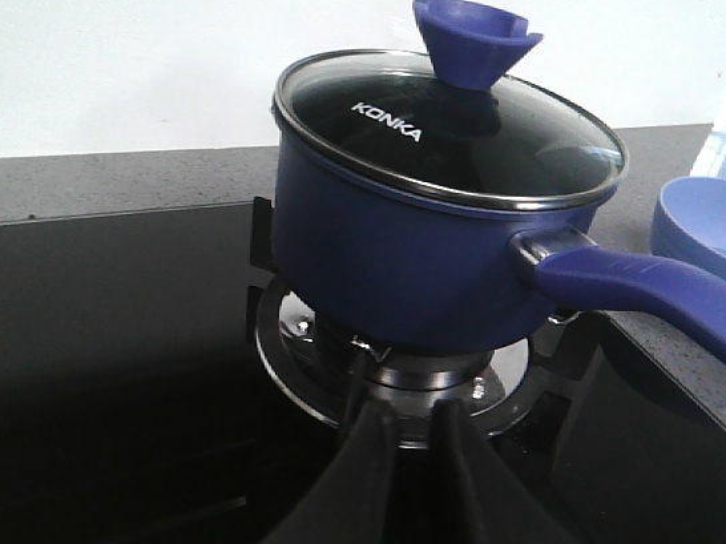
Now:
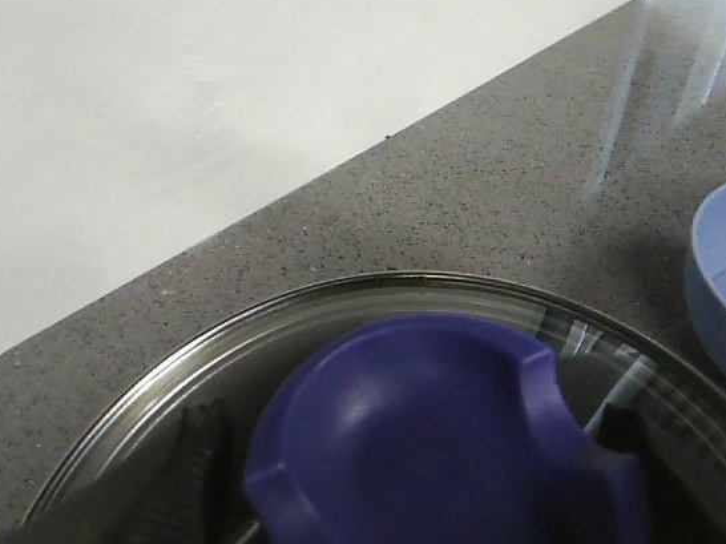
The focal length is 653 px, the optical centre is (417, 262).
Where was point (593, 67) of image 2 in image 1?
[654, 140]
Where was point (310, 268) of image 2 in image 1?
hidden
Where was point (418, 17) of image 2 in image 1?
[531, 53]
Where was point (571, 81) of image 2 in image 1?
[632, 142]
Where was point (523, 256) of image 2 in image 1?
hidden
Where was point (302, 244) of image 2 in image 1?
hidden
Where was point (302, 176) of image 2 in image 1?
hidden
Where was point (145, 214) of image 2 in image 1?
hidden
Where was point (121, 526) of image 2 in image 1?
on the gripper
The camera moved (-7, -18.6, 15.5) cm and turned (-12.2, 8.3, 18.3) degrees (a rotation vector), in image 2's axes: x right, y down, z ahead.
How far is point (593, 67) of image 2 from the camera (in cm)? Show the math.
Same point in image 1: (654, 140)
Lens distortion: small
Without the rotation = (654, 140) rotated by (12.2, -8.3, -18.3) degrees = (493, -60)
Parallax in y = -60 - 67 = -127 px
Pixels from centre = -60 - 262 = -322 px
Depth = (focal length × move down - pixels from centre × move ahead) / parallax = (653 × (-18.6) - (-322) × 15.5) / (-127) = (-12145.8 - (-4991)) / (-127) = -7154.8 / (-127) = 56.3 cm
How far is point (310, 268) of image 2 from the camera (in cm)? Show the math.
Same point in image 1: hidden, so can't triangulate
Depth ≈ 39.3 cm
